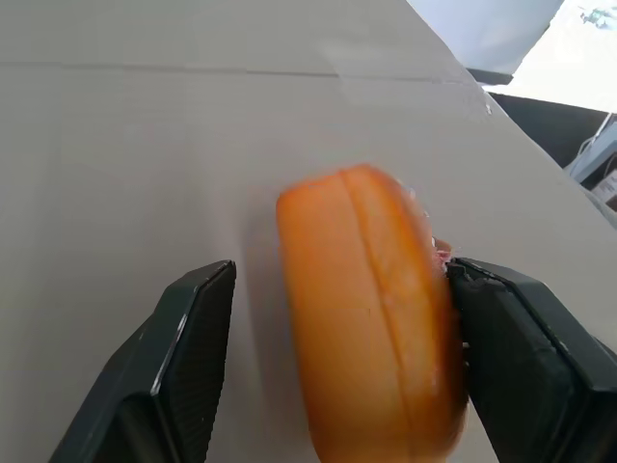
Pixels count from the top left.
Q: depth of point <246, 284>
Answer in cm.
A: 12.1 cm
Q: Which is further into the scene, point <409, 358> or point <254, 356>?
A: Point <254, 356>
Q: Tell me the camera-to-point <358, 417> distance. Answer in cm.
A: 7.4 cm
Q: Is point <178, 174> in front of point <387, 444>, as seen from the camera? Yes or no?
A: No
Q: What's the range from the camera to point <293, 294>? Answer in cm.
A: 9.1 cm
